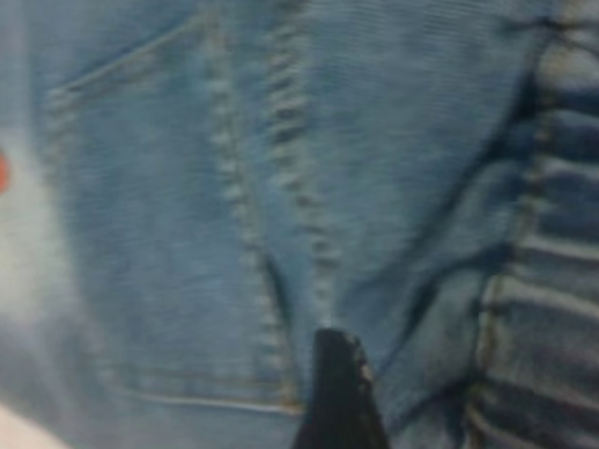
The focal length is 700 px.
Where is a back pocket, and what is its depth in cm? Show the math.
Location: (175, 286)
Opposite edges: (125, 55), (199, 398)
Apparent span = sqrt((199 - 125)^2 + (398 - 55)^2) = 351 px
Physical span: about 11.7 cm
Distance = focal length * physical span / apparent span = 700 * 11.7 / 351 = 23.3 cm
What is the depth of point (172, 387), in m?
0.245
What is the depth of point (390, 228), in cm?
16.3
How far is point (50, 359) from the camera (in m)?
0.317
